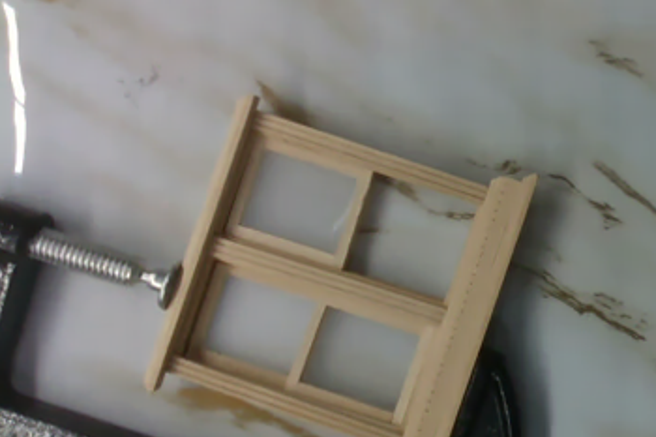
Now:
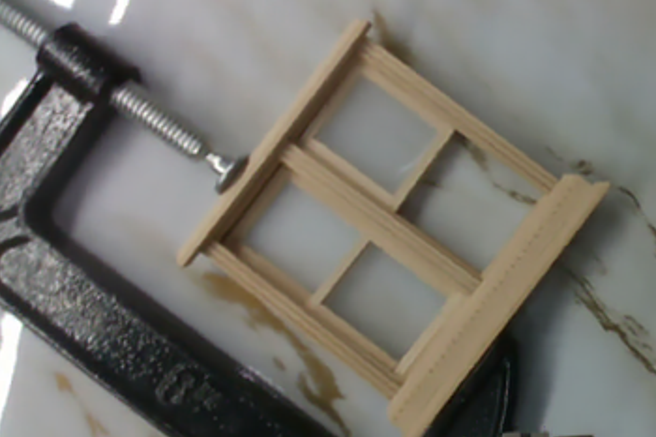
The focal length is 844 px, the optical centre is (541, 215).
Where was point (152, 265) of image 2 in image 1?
[124, 399]
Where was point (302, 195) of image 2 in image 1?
[246, 284]
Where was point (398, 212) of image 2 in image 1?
[344, 269]
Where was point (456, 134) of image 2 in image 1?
[376, 175]
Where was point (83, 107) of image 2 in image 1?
[5, 270]
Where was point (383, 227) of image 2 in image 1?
[335, 288]
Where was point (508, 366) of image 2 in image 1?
[498, 379]
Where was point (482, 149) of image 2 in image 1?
[406, 181]
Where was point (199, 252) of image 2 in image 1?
[164, 371]
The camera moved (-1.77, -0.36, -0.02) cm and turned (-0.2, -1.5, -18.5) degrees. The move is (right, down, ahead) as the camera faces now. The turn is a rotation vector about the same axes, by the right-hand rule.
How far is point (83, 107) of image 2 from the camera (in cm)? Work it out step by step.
Match in image 1: (5, 270)
Lens distortion: small
Without the rotation = (5, 270) rotated by (0.2, 1.5, 18.5) degrees = (46, 100)
Shift in x = 46 - 83 = -37 px
Pixels from centre = 46 - 541 = -495 px
Depth = (focal length × move right - pixels from centre × move ahead) / shift = (844 × (-1.77) - (-495) × (-0.02)) / (-37) = (-1493.88 - 9.9) / (-37) = -1503.78 / (-37) = 40.6 cm
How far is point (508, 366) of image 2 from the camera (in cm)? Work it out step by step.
Match in image 1: (498, 379)
Lens distortion: small
Without the rotation = (498, 379) rotated by (0.2, 1.5, 18.5) degrees = (471, 357)
Shift in x = 471 - 508 = -37 px
Pixels from centre = 471 - 541 = -70 px
Depth = (focal length × move right - pixels from centre × move ahead) / shift = (844 × (-1.77) - (-70) × (-0.02)) / (-37) = (-1493.88 - 1.4) / (-37) = -1495.28 / (-37) = 40.4 cm
